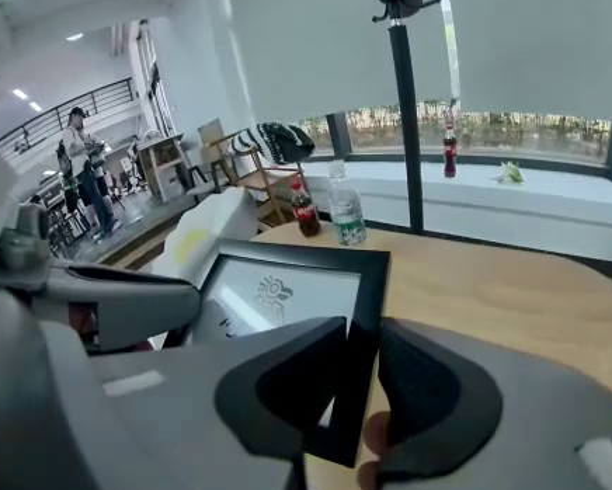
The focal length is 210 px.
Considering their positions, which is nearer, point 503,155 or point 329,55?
point 503,155

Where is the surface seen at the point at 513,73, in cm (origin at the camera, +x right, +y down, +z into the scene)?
(77.6, -66.9, 39.8)

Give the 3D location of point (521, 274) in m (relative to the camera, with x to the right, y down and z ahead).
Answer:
(0.380, 0.071, 0.260)

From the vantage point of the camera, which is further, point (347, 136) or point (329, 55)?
point (347, 136)

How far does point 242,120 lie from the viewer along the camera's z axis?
1.745 m

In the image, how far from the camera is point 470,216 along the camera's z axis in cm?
75.7

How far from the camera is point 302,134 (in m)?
1.113

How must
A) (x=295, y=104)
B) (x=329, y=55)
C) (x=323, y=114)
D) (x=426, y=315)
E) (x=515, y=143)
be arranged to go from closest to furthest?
(x=426, y=315)
(x=515, y=143)
(x=329, y=55)
(x=323, y=114)
(x=295, y=104)

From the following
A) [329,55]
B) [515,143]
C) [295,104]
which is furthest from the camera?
[295,104]

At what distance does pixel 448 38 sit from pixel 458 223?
0.871 meters

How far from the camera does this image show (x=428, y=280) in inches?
13.80

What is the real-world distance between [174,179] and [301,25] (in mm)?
2570

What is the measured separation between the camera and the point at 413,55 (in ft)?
2.124

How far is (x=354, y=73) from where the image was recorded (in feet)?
2.998

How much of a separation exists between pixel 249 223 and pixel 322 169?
62.5 centimetres

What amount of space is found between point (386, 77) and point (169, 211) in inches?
101.68

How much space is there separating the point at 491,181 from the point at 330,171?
2.584 feet

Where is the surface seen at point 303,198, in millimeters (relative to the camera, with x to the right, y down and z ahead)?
(-8, -121, 555)

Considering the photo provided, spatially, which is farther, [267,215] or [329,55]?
[267,215]

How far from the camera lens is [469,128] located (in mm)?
761

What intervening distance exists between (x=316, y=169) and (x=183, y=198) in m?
2.008

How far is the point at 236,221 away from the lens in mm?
1163

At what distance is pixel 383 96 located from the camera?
880 millimetres
